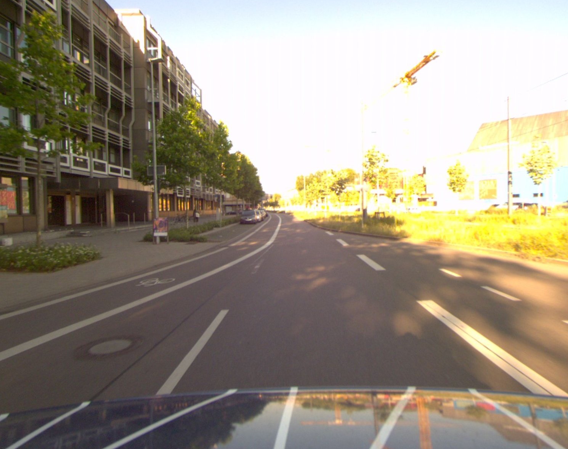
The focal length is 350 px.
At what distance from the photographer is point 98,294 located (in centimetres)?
792

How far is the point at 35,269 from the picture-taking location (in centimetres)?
976

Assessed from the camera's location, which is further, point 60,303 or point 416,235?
point 416,235

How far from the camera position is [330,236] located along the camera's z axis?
805 inches

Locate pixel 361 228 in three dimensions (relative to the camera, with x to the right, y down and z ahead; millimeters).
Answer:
(4897, 241, 21477)

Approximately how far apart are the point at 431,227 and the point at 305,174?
54989mm

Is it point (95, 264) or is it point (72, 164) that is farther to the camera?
point (72, 164)

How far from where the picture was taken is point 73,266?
1075cm

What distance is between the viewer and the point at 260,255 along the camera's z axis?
43.9ft

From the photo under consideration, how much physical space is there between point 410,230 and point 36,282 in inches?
669

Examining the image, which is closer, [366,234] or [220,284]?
[220,284]

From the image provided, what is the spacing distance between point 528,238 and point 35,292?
484 inches

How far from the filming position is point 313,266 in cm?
1019

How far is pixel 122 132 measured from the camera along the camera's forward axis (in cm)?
3410

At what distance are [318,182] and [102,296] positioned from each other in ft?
163

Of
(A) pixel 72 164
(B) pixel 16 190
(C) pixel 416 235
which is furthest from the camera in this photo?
(A) pixel 72 164

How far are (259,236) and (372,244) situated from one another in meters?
9.10

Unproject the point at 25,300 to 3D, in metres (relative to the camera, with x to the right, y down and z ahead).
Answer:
(-5.30, 1.56, 7.39)

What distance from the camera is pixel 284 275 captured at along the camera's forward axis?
9045 mm

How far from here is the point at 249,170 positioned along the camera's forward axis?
1763 inches

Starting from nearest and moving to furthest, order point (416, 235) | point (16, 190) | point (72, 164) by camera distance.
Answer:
point (416, 235), point (16, 190), point (72, 164)

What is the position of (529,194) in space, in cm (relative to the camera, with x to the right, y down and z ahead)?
(4968, -602, 6808)

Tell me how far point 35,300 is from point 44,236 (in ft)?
42.9
